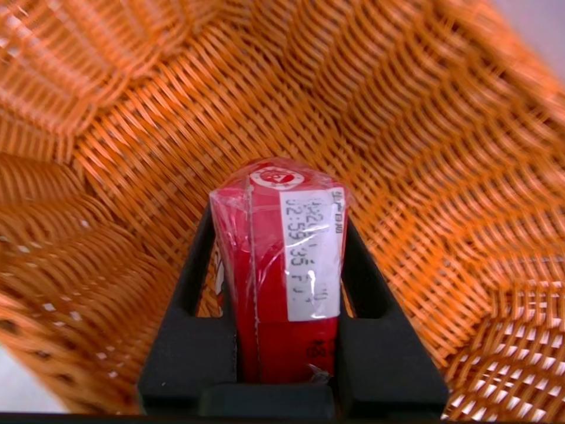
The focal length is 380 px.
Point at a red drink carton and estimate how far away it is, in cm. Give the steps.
Position in the image: (280, 264)
Endpoints: (227, 280), (342, 261)
Size in pixels = √((342 - 227)² + (280 - 261)²) = 117 px
True size ≈ 2.2 cm
Distance from the camera = focal length × true size / size in pixels = 380 × 2.2 / 117 = 7.1 cm
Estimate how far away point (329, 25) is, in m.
0.18
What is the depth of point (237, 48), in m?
0.21
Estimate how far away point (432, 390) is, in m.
0.06
